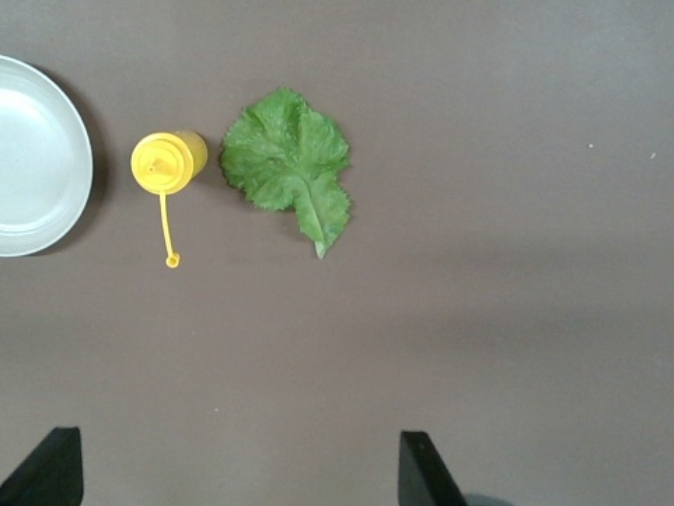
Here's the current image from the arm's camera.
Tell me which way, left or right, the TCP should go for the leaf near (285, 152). right
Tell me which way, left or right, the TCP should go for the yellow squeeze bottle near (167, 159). left
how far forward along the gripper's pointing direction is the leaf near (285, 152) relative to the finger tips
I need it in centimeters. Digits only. 38.8
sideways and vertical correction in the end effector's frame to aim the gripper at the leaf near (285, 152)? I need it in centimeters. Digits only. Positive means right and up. (1.9, 10.9)
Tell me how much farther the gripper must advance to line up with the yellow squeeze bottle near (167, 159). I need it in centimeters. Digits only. 25.2
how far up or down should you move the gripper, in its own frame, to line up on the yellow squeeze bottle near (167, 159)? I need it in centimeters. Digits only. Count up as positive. 9.6
